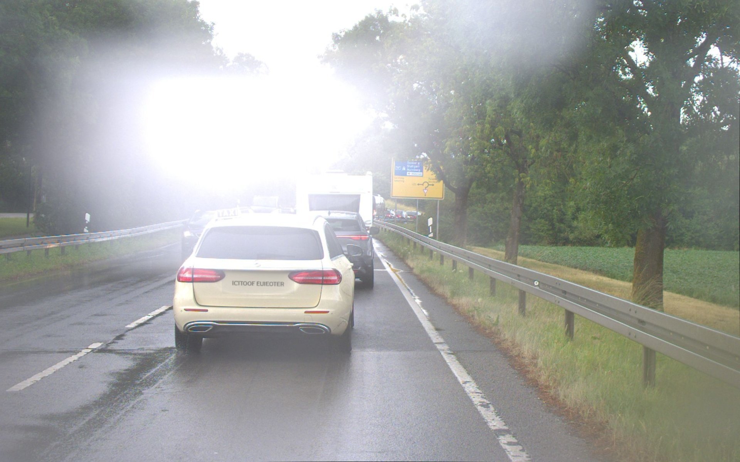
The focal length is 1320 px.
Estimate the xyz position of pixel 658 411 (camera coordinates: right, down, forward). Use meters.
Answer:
(2.03, 1.29, 9.22)

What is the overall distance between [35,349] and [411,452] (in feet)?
23.0

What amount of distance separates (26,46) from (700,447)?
40283 mm

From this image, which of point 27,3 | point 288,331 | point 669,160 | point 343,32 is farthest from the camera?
point 343,32

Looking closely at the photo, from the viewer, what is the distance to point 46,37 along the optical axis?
141ft

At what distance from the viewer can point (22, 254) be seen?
30.9m

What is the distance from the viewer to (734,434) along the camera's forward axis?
8455 millimetres

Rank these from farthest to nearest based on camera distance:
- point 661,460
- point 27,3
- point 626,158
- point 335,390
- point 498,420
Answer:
point 27,3
point 626,158
point 335,390
point 498,420
point 661,460

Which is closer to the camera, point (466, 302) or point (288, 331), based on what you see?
point (288, 331)

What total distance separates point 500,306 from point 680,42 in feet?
19.7

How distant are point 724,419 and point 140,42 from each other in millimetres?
44009

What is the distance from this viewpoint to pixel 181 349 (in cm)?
1282

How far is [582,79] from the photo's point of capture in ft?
77.0

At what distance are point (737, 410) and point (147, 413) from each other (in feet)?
14.3

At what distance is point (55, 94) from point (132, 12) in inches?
288

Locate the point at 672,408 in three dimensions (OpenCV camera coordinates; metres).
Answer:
(2.24, 1.33, 9.72)

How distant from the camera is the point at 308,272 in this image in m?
12.8

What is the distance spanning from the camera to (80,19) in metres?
49.5

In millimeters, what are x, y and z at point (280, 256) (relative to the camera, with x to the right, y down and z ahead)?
(-852, 290, 12864)

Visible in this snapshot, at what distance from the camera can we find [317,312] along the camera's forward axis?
42.0ft

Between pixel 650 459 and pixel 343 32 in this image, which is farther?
pixel 343 32

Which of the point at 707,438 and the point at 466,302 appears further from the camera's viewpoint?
the point at 466,302

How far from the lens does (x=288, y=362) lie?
42.7ft
